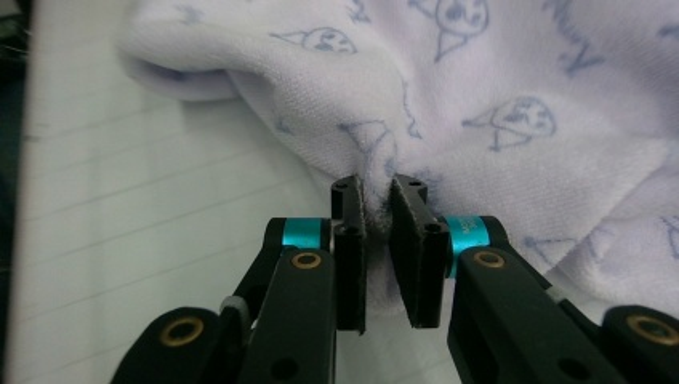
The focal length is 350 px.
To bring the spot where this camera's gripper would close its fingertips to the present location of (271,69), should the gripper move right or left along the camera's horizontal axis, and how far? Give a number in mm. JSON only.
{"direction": "left", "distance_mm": 31}

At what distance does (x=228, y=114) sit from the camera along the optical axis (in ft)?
0.47

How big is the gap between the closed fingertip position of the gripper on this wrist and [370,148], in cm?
2.1

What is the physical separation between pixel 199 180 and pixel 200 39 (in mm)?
51

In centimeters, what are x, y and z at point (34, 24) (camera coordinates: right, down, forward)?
(-15.7, -8.6, 17.9)

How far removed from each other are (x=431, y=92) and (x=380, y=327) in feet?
0.30

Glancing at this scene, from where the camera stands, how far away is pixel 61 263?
0.12 meters

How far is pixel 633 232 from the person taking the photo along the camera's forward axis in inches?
3.94

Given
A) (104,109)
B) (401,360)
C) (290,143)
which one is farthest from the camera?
(104,109)

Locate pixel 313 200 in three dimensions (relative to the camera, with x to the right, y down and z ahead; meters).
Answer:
(-0.009, 0.003, 0.116)

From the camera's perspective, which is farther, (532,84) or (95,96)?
(95,96)

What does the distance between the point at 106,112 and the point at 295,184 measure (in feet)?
0.32

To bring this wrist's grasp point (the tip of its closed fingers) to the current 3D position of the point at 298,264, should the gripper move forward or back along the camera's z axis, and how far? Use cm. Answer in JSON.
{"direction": "back", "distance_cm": 4.5}

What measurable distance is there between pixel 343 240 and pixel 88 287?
0.10 m

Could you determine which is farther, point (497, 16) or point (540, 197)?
point (497, 16)

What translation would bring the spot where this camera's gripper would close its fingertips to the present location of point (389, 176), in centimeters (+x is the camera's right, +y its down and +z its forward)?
(0.8, -1.1, 0.2)

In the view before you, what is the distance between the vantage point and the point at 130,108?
0.499 feet

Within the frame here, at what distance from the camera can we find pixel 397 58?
146 mm

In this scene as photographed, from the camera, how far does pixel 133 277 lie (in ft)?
0.39

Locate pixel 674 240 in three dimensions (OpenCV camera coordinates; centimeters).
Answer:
(9.5, 1.4, 9.8)

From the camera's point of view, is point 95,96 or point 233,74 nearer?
point 233,74

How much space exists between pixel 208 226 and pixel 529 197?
0.345 ft

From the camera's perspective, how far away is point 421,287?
7.9 cm

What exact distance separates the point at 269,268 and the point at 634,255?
101 millimetres

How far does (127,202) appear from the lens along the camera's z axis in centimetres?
13.1

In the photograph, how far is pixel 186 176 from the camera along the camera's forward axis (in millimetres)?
135

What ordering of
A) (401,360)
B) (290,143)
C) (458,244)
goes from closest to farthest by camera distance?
(458,244)
(401,360)
(290,143)
